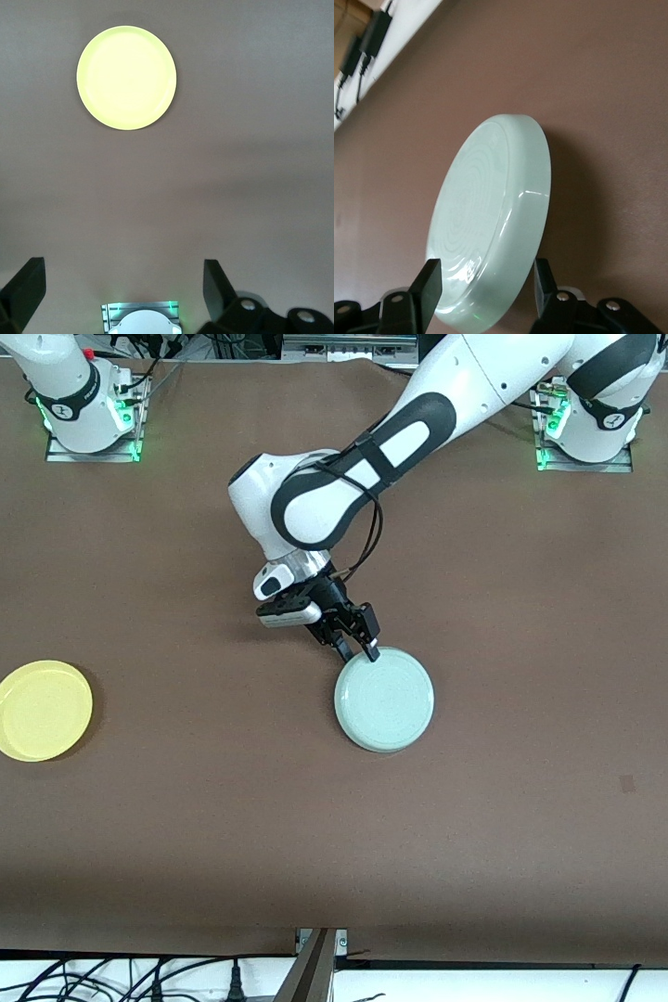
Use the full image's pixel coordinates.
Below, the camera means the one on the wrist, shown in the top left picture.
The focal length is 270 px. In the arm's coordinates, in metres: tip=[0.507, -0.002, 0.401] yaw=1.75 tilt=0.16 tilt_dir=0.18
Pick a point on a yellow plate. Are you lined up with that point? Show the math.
Yellow plate: at (126, 77)
Going straight down, the gripper lands at: (137, 143)
Offset right in the picture ~ -0.019 m
Offset up in the picture ~ 0.130 m
Picture right, in the arm's axes = (cos(yaw), sin(yaw)) = (cos(1.75), sin(1.75)) = (-0.178, 0.984)
Picture up, in the arm's axes = (-sin(yaw), cos(yaw)) = (-0.984, -0.178)
Move = offset right * picture right + offset up * picture up = -0.019 * (-0.178, 0.984) + 0.130 * (-0.984, -0.178) = (-0.125, -0.042) m
Target = tip + move = (0.507, -0.002) + (-0.125, -0.042) = (0.382, -0.044) m
Distance to move = sqrt((-0.125)**2 + (-0.042)**2) = 0.132 m
Lined up (within 0.02 m)? 0.132 >= 0.02, so no
